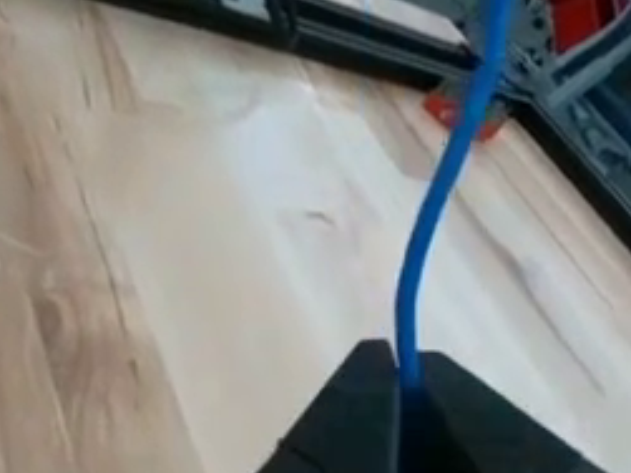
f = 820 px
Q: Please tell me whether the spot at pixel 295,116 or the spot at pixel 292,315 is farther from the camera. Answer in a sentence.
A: It would be the spot at pixel 295,116.
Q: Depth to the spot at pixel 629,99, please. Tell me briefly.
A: About 85.1 inches from the camera.
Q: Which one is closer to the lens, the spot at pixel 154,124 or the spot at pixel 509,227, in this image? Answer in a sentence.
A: That would be the spot at pixel 154,124.
